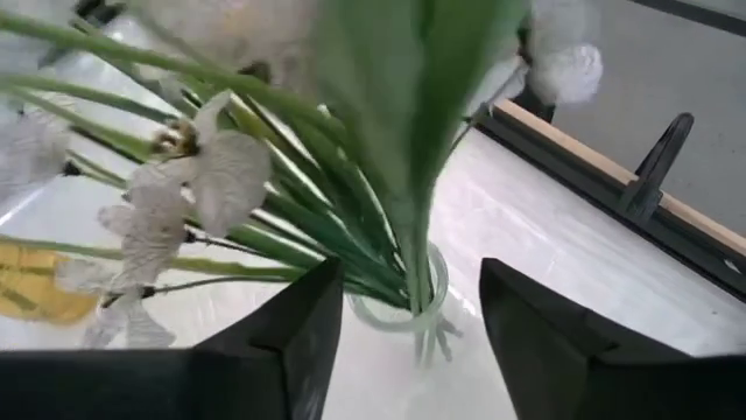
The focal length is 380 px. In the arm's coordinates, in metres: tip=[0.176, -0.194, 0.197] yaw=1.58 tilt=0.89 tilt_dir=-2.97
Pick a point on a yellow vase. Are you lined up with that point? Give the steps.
Yellow vase: pixel (32, 299)
Spot straight below the gripper: (443, 363)
Error right in the picture ≈ -0.350 m
Error up in the picture ≈ 0.058 m
Picture right, in the arm's axes = (cos(yaw), sin(yaw)) = (cos(1.58), sin(1.58)) = (-0.009, 1.000)
Picture up, in the arm's axes = (-sin(yaw), cos(yaw)) = (-1.000, -0.009)
Move = error right · picture right + error up · picture up = -0.350 · (-0.009, 1.000) + 0.058 · (-1.000, -0.009) = (-0.055, -0.351) m
New position = tip + move = (0.176, -0.194) + (-0.055, -0.351) = (0.121, -0.545) m
Distance to move = √((-0.055)² + (-0.351)²) = 0.355 m
Lined up (within 0.02 m)? 0.355 ≥ 0.02, so no
